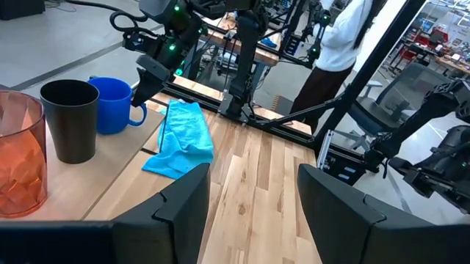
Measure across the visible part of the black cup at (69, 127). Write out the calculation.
Actual span ≈ 14.1 cm
Edge pixels: (69, 80), (69, 163)
Span in the image = 163 - 80 = 83 px
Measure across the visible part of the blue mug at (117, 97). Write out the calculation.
Actual span ≈ 10.8 cm
Edge pixels: (114, 78), (123, 129)
Span in the image = sqrt((123 - 114)^2 + (129 - 78)^2) = 52 px
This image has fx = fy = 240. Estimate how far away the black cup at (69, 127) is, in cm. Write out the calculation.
Distance = focal length * actual span / span in the image = 240 * 14.1 / 83 = 40.8 cm
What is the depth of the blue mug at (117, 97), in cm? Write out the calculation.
Distance = focal length * actual span / span in the image = 240 * 10.8 / 52 = 49.8 cm
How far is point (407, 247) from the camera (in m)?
0.046
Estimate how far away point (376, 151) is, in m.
0.951
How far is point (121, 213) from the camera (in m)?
0.526
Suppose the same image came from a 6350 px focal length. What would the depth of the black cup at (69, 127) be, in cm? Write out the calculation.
Distance = focal length * actual span / span in the image = 6350 * 14.1 / 83 = 1078.7 cm
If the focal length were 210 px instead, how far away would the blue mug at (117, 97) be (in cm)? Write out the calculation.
Distance = focal length * actual span / span in the image = 210 * 10.8 / 52 = 43.6 cm
